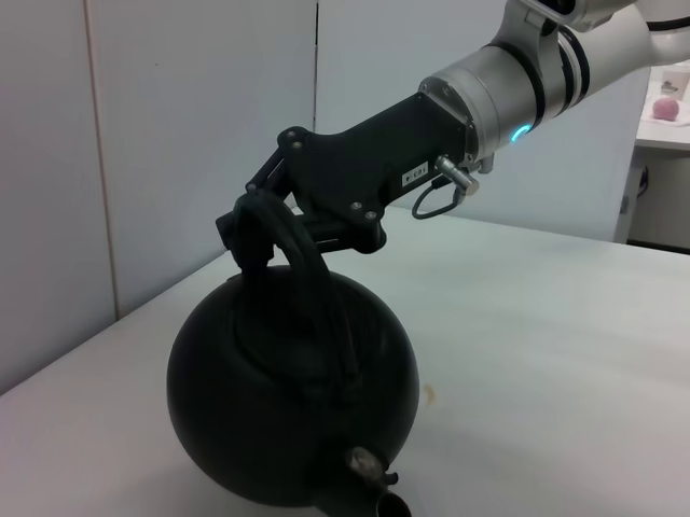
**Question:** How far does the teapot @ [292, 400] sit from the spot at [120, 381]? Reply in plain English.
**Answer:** The Euclidean distance from the spot at [120, 381] to the teapot @ [292, 400] measures 242 mm.

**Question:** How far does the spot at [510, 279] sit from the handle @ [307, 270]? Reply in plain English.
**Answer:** The Euclidean distance from the handle @ [307, 270] to the spot at [510, 279] measures 448 mm.

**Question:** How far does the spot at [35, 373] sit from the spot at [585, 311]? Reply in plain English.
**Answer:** The Euclidean distance from the spot at [585, 311] to the spot at [35, 373] measures 480 mm.

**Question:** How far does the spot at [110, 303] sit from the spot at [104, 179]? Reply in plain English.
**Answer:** The Euclidean distance from the spot at [104, 179] to the spot at [110, 303] measures 110 mm.

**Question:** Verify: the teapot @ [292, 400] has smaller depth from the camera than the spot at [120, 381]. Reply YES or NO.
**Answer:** YES.

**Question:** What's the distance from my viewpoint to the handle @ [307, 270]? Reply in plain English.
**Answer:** Measured from the camera, the handle @ [307, 270] is 283 mm away.

